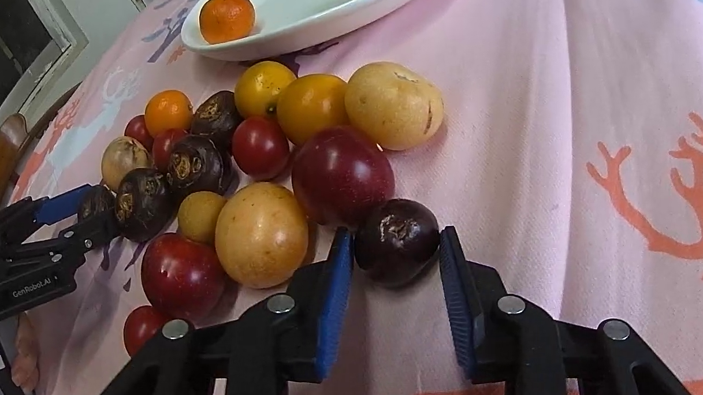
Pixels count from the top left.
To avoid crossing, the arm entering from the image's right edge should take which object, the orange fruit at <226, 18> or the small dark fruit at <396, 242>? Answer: The small dark fruit.
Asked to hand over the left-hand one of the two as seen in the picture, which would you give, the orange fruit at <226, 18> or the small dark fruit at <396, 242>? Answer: The orange fruit.
